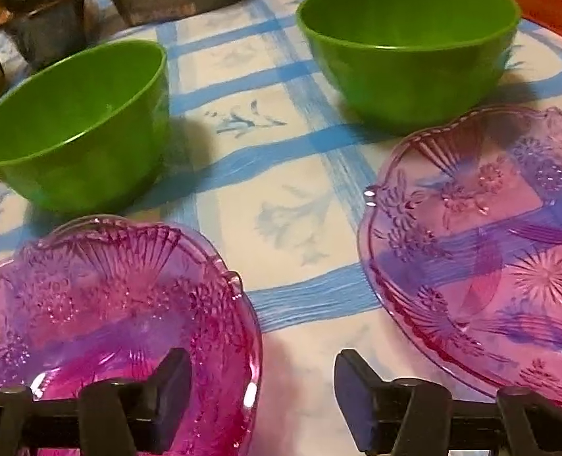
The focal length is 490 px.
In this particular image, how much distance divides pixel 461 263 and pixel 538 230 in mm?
51

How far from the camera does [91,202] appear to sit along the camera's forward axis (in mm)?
301

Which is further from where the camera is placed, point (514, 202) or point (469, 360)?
point (514, 202)

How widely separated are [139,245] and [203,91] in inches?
8.65

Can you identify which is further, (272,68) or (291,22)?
(291,22)

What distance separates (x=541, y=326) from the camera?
20.3cm

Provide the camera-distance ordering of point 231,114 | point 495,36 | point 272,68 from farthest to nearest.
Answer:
point 272,68 → point 231,114 → point 495,36

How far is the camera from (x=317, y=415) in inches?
7.78

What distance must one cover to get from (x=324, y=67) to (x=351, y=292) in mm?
149

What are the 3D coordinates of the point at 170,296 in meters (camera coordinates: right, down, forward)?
(-0.053, 0.033, 0.229)

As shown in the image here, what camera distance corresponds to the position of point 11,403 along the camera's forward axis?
7.9 centimetres

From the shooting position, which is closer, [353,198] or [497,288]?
[497,288]

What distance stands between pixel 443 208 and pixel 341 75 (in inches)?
4.06

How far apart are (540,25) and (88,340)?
469mm

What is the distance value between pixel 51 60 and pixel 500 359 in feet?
2.00

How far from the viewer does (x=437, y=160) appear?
259 mm

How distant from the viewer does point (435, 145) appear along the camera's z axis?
0.845ft

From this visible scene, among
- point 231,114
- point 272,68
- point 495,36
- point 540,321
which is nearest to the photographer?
point 540,321

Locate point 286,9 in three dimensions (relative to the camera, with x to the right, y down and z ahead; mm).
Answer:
(8, -248, 519)

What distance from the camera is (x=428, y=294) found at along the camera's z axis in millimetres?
219

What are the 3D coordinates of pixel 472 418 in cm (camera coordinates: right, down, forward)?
(3.6, 3.5, 8.3)

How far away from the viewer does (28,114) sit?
0.34 metres

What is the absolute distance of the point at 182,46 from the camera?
50.0cm
